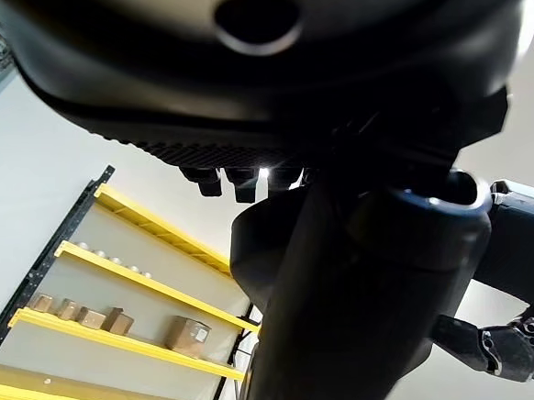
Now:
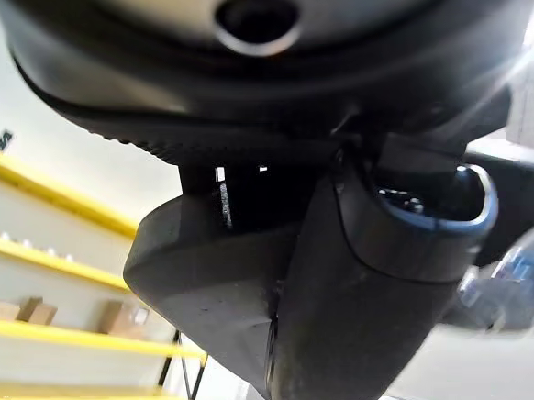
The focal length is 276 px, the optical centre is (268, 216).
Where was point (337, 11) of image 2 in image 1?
on the gripper
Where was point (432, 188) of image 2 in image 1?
on the gripper
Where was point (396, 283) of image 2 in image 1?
on the gripper
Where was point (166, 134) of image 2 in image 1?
on the gripper
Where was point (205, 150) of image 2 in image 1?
on the gripper
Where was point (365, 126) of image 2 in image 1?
on the gripper
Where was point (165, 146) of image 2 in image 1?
on the gripper
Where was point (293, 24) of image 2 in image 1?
on the gripper
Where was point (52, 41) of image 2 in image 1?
on the gripper
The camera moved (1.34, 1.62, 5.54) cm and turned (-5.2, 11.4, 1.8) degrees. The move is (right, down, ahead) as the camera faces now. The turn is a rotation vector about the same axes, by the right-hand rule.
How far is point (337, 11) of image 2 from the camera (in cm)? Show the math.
Match in image 1: it moves with the camera, so can't triangulate
Estimated depth ≈ 4.5 cm
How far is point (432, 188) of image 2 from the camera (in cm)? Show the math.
Match in image 1: it moves with the camera, so can't triangulate
Estimated depth ≈ 6.0 cm
